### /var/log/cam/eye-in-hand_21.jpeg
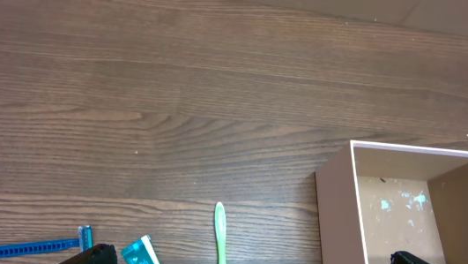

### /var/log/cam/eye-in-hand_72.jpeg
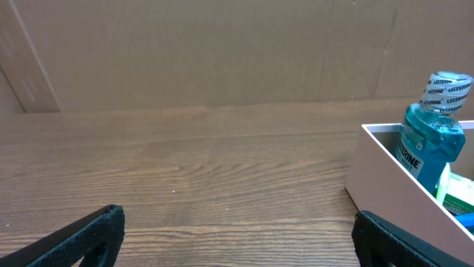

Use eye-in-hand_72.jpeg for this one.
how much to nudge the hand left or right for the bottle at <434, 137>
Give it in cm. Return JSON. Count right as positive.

{"right_cm": 18.5}

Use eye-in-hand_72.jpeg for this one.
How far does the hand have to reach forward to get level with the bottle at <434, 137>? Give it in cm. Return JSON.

{"estimate_cm": 12.9}

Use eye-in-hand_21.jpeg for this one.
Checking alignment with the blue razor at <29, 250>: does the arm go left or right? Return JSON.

{"estimate": "left"}

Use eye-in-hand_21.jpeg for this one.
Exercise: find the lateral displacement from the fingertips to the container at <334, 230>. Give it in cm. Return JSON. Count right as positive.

{"right_cm": 9.8}

